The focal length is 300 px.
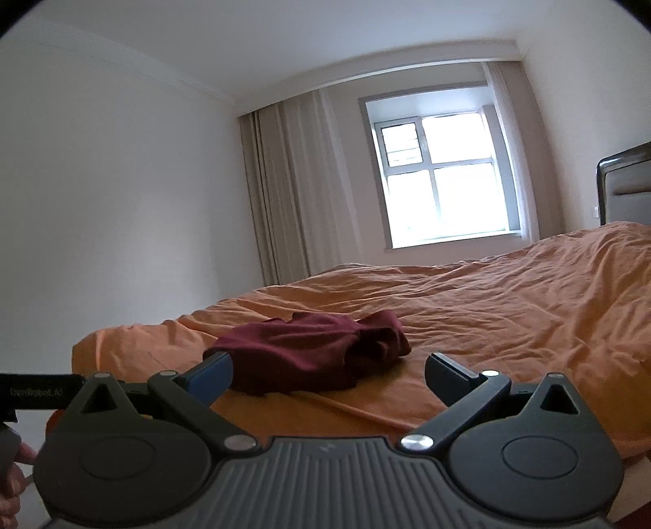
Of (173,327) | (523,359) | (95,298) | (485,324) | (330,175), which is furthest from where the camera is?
(330,175)

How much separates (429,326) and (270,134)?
3.20 metres

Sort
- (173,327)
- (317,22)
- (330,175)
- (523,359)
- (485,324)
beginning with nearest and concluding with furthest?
1. (523,359)
2. (485,324)
3. (173,327)
4. (317,22)
5. (330,175)

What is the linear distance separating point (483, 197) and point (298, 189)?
6.898 ft

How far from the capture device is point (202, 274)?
2.41 m

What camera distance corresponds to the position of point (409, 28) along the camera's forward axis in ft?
6.47

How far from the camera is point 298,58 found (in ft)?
7.78

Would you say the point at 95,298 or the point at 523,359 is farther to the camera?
the point at 95,298

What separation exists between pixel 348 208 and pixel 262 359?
9.125ft

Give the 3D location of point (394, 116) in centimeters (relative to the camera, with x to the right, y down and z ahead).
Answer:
(77.9, -195.9, 320.7)

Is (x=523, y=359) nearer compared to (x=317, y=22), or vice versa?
(x=523, y=359)

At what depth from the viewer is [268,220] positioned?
10.667 feet

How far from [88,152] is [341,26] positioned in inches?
87.50

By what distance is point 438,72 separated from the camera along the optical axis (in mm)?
2525

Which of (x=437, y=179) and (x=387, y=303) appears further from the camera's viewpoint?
(x=437, y=179)

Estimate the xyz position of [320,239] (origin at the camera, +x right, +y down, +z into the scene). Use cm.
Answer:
(-10.5, -42.1, 314.0)

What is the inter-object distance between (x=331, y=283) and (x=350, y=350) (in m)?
0.58

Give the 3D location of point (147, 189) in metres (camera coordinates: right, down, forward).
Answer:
(-1.349, -0.667, 1.876)

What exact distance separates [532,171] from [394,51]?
6.014ft

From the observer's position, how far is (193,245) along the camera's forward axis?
233.5 cm

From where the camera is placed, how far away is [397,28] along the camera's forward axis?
1982mm

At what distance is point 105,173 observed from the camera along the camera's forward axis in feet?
4.90

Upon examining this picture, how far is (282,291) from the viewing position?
99.0 cm
